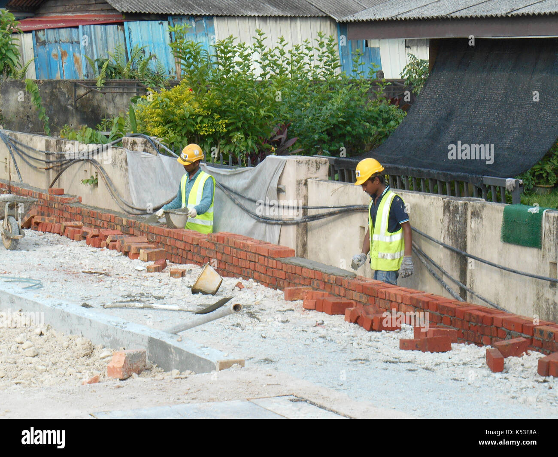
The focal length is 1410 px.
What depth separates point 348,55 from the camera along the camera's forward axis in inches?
1733

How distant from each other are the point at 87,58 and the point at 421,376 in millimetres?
27479

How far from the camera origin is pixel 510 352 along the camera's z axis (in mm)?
10692

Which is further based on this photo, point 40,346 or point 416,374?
point 40,346

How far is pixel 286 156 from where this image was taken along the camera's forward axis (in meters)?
16.7

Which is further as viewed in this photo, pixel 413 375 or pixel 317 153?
pixel 317 153

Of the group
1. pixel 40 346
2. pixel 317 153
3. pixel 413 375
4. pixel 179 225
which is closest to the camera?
pixel 413 375

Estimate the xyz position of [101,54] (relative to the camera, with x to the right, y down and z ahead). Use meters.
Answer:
(-4.79, -4.70, 38.10)

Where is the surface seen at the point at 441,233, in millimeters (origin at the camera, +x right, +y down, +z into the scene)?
(1540, 51, 13312)

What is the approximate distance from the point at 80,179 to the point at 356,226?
33.5 ft

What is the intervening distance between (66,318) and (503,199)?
4.74 metres

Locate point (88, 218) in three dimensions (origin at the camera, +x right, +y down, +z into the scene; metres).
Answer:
(-3.04, -0.16, 22.51)

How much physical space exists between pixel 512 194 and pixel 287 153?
7.18 metres

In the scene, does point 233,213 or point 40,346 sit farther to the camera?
point 233,213

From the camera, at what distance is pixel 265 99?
1992 cm

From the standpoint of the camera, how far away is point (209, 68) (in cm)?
2072

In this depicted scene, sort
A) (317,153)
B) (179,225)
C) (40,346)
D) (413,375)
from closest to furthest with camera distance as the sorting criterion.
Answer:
(413,375) < (40,346) < (179,225) < (317,153)

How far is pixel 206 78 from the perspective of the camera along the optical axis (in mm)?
20804

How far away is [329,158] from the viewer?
1785cm

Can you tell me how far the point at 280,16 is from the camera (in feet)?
137

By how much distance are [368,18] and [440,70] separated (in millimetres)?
1692

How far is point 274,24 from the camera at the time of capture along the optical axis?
136ft

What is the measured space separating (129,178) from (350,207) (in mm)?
7120
